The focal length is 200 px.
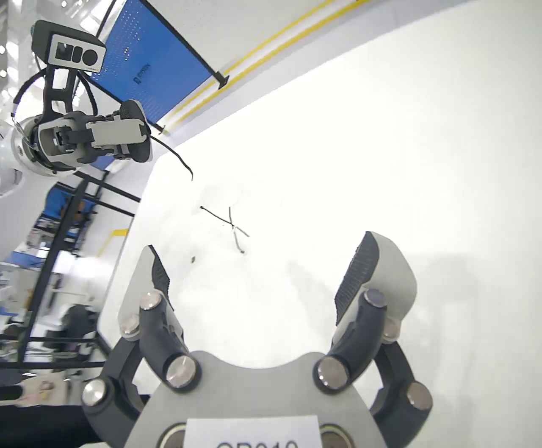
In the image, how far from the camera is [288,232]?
0.870 feet

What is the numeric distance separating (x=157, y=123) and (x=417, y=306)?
378.6 centimetres

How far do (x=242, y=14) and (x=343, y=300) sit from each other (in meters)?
2.418

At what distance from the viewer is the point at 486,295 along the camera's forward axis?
13.7cm

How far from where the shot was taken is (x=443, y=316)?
148 mm

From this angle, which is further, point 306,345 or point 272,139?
point 272,139

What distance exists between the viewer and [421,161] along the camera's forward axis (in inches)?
7.58

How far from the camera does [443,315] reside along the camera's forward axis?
0.149 meters

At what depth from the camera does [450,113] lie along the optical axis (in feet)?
0.617

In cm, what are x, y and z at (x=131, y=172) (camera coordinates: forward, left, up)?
(341.7, 232.0, 89.8)

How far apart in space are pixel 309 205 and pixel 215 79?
2633mm

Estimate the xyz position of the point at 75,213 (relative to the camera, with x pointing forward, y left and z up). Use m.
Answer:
(0.854, 0.835, 0.054)

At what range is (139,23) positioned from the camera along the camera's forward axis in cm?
172.0

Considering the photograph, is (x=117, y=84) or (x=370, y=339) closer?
(x=370, y=339)

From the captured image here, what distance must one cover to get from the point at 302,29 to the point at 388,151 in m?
2.078

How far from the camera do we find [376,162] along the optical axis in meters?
0.221
